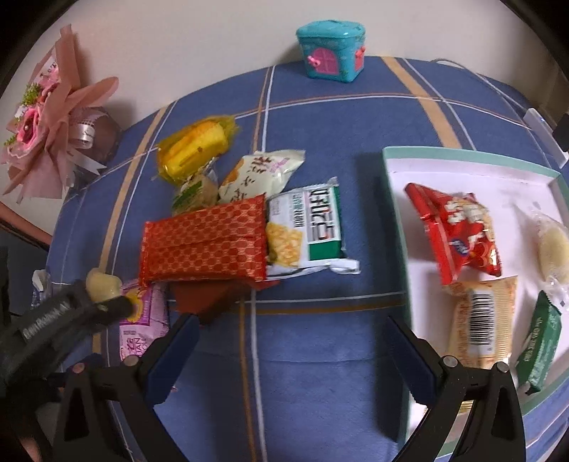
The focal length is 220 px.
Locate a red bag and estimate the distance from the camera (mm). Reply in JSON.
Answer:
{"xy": [459, 235], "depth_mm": 99}

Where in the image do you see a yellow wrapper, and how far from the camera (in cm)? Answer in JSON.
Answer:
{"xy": [196, 146], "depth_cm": 18.4}

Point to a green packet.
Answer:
(541, 348)

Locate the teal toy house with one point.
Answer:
[331, 50]

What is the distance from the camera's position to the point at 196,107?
28.3cm

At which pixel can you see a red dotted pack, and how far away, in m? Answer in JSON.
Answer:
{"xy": [205, 242], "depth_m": 0.147}

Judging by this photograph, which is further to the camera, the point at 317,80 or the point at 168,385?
the point at 317,80

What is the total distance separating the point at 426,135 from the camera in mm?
172

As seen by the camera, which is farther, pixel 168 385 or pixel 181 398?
pixel 181 398

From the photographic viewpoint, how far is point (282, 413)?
0.13m

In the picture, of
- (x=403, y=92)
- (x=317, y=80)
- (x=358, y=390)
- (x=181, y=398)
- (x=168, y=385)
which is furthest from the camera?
(x=317, y=80)

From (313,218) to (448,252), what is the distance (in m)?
0.09

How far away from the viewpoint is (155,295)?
0.16 meters

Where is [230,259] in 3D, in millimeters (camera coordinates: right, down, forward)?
(-37, 6, 138)

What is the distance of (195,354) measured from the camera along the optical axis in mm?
156

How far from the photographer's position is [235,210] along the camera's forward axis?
149 mm

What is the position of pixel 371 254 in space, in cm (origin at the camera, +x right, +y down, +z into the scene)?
(6.1, 0.3, 15.2)

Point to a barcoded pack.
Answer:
[480, 320]

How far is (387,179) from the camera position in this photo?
0.464 feet

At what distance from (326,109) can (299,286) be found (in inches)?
7.80

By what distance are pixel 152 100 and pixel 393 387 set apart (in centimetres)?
57.9

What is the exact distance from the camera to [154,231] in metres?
0.17
